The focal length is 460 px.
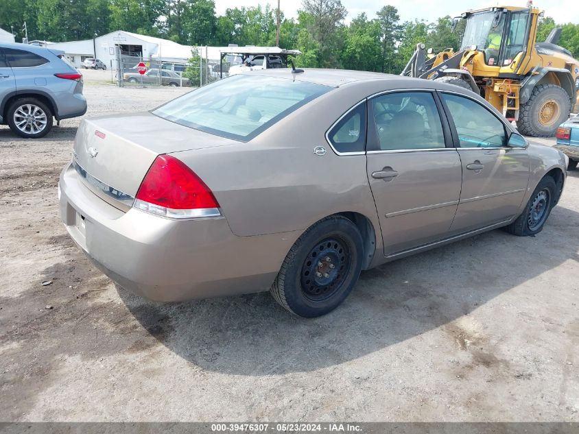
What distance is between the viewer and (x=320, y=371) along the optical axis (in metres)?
2.73

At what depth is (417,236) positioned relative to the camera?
3.73m

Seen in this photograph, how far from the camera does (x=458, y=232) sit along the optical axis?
13.7 ft

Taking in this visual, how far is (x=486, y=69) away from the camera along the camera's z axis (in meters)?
12.7

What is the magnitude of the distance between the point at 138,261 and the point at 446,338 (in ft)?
6.80

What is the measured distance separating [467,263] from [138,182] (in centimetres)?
317

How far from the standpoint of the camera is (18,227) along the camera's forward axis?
14.8 ft

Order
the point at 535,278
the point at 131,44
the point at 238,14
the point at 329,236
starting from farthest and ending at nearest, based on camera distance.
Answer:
1. the point at 238,14
2. the point at 131,44
3. the point at 535,278
4. the point at 329,236

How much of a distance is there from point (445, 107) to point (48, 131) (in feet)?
26.8

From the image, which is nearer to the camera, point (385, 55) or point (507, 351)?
point (507, 351)

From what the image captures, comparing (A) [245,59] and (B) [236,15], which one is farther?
(B) [236,15]

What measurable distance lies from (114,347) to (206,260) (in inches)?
34.2

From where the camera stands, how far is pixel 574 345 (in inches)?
124

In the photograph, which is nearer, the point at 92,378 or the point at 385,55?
the point at 92,378

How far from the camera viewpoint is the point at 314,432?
7.55 ft

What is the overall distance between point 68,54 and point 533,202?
245 ft

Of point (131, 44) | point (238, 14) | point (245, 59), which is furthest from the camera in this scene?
point (238, 14)

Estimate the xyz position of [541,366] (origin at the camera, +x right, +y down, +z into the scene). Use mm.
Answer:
(1583, 939, 2909)

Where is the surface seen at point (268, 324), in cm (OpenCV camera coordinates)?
(-14, 74, 318)

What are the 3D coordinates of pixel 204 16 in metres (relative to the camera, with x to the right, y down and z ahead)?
(-14.40, -34.03, 78.76)

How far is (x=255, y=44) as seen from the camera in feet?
234

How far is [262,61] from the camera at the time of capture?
25.1 metres

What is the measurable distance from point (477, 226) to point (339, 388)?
246 centimetres
